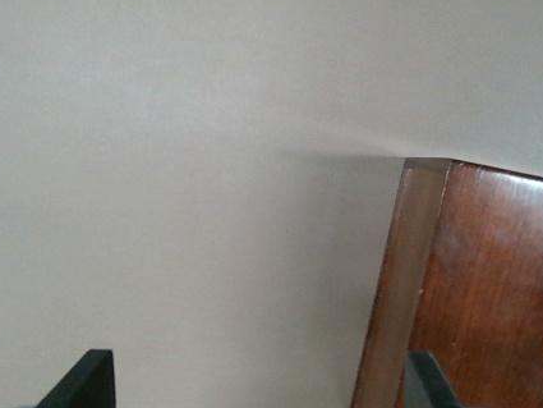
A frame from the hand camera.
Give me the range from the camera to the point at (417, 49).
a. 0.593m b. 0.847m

a

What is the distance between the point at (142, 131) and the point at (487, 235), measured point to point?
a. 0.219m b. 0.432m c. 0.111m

b

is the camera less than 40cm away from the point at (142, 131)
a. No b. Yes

a

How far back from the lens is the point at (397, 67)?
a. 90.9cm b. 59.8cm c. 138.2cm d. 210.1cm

b

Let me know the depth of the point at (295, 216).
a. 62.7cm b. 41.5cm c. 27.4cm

a

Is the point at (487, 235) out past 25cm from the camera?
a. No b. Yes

b

